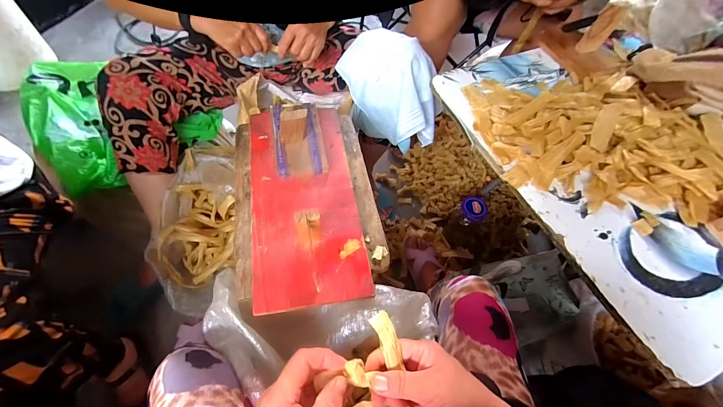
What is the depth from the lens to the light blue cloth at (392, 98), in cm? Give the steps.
Edges: (403, 33), (403, 153)
True size parallel to the image plane ≈ 29.9 cm
Size in the image = 153 - 33 = 120 px
Focal length ≈ 310 px
Depth = focal length * true size / size in the image = 310 * 29.9 / 120 = 77.2 cm
